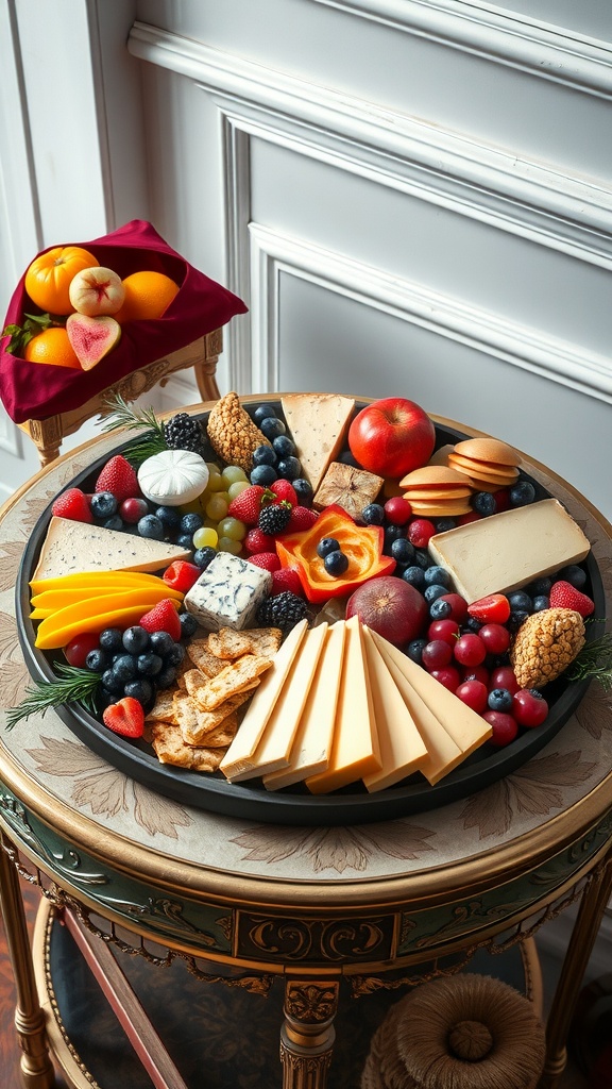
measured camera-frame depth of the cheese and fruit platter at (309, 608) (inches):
49
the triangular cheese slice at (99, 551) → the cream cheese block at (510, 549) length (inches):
13
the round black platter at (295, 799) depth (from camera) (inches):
42
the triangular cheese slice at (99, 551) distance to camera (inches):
48
